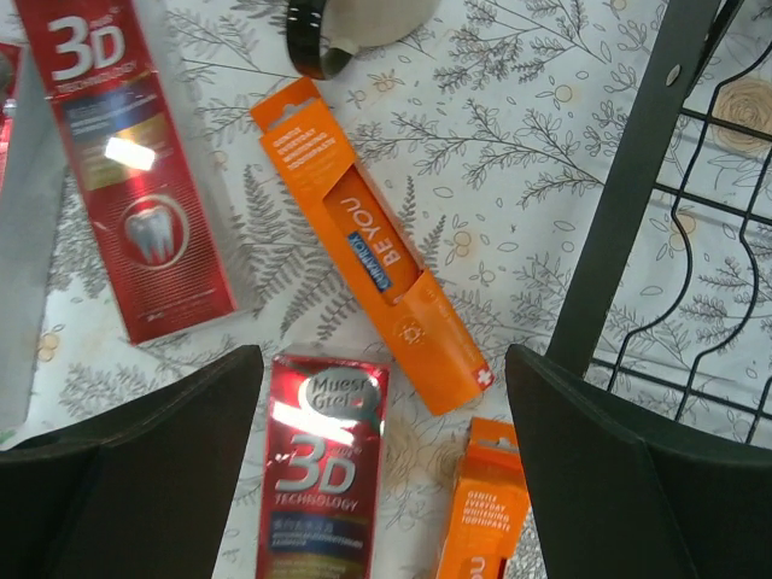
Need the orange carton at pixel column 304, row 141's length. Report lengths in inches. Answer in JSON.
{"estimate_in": 6.9}
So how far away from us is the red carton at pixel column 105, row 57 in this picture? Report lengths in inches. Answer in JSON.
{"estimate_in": 8.7}
